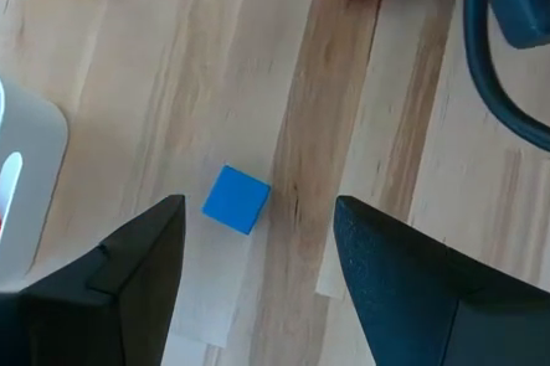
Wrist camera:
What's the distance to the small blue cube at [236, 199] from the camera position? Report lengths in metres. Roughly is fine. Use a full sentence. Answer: From the lens, the small blue cube at [236, 199] is about 0.23 m away.
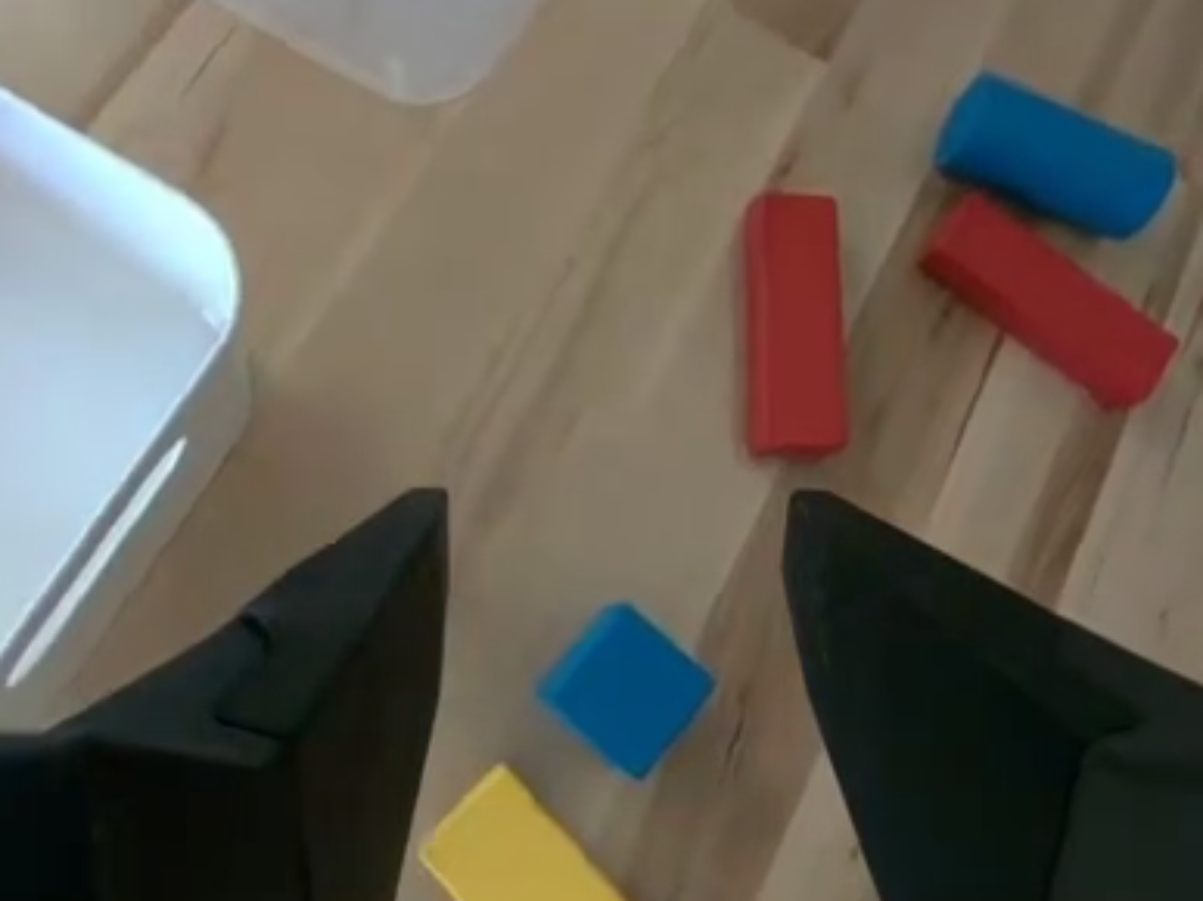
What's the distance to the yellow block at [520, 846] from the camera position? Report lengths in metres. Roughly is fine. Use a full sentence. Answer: From the lens, the yellow block at [520, 846] is about 0.25 m away.
